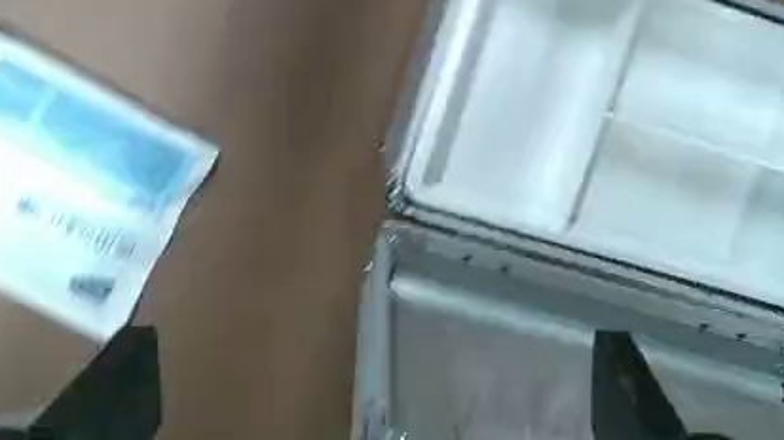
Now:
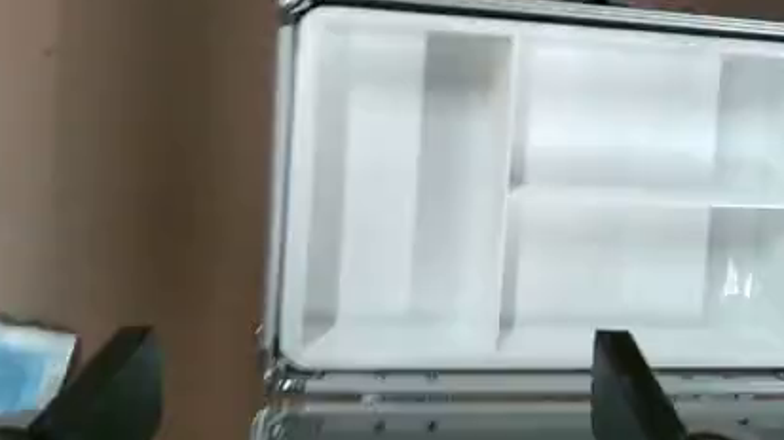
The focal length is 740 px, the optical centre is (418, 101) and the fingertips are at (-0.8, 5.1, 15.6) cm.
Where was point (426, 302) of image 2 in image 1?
[516, 182]
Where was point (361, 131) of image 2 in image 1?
[500, 36]
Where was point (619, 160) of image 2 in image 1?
[695, 112]
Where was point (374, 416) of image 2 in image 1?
[466, 249]
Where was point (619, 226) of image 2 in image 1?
[681, 164]
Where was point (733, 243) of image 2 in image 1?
[769, 200]
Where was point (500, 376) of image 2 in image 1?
[561, 249]
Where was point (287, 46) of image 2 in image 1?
out of view
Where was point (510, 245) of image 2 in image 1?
[592, 158]
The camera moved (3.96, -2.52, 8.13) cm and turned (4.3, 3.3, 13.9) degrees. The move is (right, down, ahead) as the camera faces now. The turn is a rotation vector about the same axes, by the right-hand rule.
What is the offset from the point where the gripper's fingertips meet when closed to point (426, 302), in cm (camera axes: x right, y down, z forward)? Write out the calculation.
Match in image 1: (516, 182)
Lens distortion: small
Corrected for the turn = (516, 182) rotated by (-4.3, -3.3, -13.9) degrees = (497, 217)
Parallax in y = 217 - 302 = -85 px
Pixels from centre = 217 - 101 = 116 px
Depth = (focal length × move down - pixels from centre × move ahead) / parallax = (740 × (-2.52) - 116 × 8.13) / (-85) = (-1864.8 - 943.08) / (-85) = -2807.88 / (-85) = 33.0 cm
Right of the camera = (x - centre x) × depth / focal length = (426 - 418) × 33.0 / 740 = 0.4 cm
Down from the camera = (y - centre y) × depth / focal length = (302 - 101) × 33.0 / 740 = 9.0 cm
From the fingertips = (right, down, depth) - fingertips = (0.4, 9.0, 33.0) - (-0.8, 5.1, 15.6) = (1.2, 3.9, 17.4) cm
Would the fingertips close on that exact spot? no
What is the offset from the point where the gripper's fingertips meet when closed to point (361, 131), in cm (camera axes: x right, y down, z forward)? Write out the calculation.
Match in image 1: (500, 36)
Lens distortion: small
Corrected for the turn = (500, 36) rotated by (-4.3, -3.3, -13.9) degrees = (446, 79)
Parallax in x = 446 - 361 = 85 px
Pixels from centre = 446 - 418 = 28 px
Depth = (focal length × move right - pixels from centre × move ahead) / parallax = (740 × 3.96 - 28 × 8.13) / 85 = (2930.4 - 227.64) / 85 = 2702.76 / 85 = 31.8 cm
Right of the camera = (x - centre x) × depth / focal length = (361 - 418) × 31.8 / 740 = -2.4 cm
Down from the camera = (y - centre y) × depth / focal length = (131 - 101) × 31.8 / 740 = 1.3 cm
From the fingertips = (right, down, depth) - fingertips = (-2.4, 1.3, 31.8) - (-0.8, 5.1, 15.6) = (-1.6, -3.8, 16.2) cm
Would the fingertips close on that exact spot? no
